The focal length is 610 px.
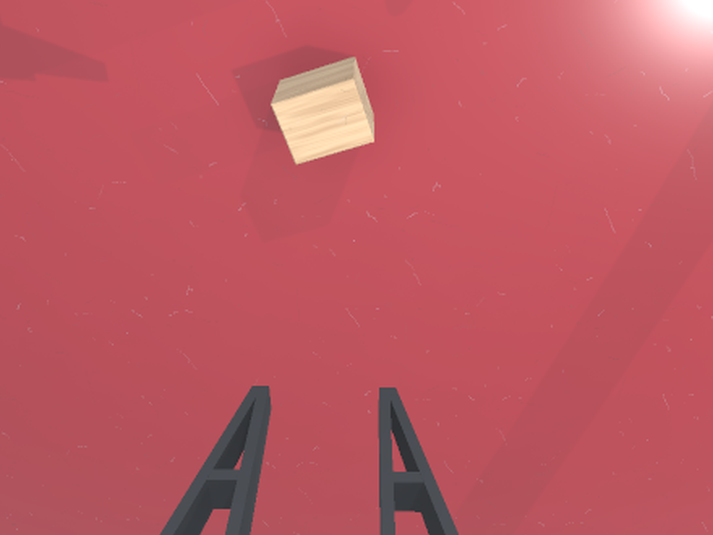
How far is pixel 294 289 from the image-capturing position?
0.379 m

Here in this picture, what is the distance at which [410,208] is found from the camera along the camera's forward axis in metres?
0.345

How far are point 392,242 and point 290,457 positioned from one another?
0.208m

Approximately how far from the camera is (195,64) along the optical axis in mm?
300

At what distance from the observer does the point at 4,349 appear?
41.1 centimetres

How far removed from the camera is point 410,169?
1.086 ft

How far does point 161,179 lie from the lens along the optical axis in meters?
0.337

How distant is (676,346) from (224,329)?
0.297 metres

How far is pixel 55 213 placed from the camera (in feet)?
1.149

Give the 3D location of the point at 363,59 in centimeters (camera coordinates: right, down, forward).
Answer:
(0.3, -10.3, 29.7)

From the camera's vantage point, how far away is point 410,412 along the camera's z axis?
1.446ft

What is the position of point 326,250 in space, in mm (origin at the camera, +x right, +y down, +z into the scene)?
(-18, -10, 362)

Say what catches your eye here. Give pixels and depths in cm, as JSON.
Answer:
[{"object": "block", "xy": [324, 111], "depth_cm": 27.5}]
